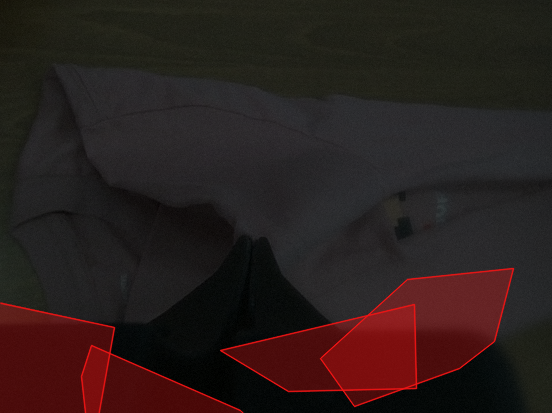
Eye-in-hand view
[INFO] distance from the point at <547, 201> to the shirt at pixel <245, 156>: 40.2 cm
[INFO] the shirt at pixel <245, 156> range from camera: 30.7 cm
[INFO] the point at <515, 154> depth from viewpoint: 49.7 cm
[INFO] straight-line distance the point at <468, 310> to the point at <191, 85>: 31.6 cm
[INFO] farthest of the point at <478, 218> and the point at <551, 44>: The point at <551, 44>
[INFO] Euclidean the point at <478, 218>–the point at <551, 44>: 34.0 cm
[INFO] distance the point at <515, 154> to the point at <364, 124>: 20.8 cm
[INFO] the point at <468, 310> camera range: 42.2 cm
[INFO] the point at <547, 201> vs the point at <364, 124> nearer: The point at <364, 124>
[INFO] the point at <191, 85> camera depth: 31.4 cm
